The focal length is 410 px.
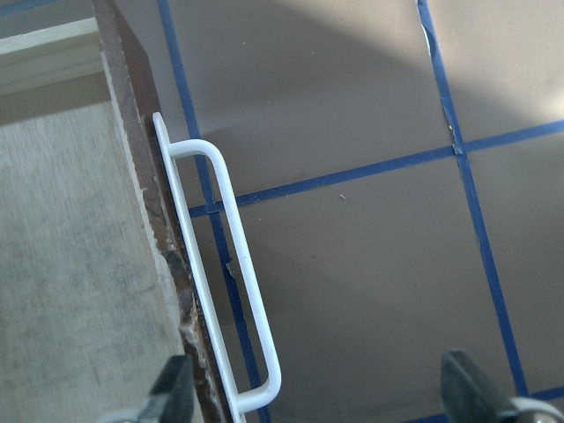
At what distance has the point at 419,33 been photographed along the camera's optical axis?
0.383 meters

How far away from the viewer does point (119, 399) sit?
0.887ft

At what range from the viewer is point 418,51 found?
1.254 ft

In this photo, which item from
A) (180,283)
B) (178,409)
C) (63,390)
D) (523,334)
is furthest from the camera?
(523,334)

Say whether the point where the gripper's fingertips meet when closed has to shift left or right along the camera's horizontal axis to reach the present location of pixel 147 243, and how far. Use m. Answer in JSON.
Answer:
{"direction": "left", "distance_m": 0.103}

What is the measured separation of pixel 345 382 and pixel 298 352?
0.169 ft

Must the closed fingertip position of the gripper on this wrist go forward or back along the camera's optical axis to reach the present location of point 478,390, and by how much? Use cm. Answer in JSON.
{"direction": "back", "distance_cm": 4.4}

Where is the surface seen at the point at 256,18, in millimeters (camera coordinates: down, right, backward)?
(-184, -26, -388)

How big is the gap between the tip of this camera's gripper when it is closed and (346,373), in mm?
241

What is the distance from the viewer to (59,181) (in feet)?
0.892

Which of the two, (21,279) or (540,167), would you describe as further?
(540,167)

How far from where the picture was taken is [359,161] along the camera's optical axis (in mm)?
382

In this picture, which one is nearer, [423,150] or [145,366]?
[145,366]

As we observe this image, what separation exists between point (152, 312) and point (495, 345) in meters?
0.304

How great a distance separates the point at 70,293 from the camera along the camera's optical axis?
0.886 feet

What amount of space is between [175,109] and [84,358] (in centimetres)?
23.0

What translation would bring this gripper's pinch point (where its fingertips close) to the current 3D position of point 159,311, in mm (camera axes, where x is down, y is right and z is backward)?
(8, -95, -114)

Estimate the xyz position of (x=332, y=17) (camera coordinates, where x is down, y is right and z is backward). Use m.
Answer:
(-0.185, 0.047, -0.386)

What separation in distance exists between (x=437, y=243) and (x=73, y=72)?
325 millimetres

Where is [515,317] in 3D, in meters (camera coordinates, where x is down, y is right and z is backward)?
(0.096, 0.213, -0.374)

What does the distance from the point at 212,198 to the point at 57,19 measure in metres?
0.231

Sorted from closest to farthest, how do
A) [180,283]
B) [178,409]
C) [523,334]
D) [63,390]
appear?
[178,409] < [180,283] < [63,390] < [523,334]

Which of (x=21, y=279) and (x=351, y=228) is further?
(x=351, y=228)

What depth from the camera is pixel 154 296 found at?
27.5cm

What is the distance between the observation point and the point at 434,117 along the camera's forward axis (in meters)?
0.380

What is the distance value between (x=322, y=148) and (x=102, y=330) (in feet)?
0.778

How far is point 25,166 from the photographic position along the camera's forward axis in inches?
10.65
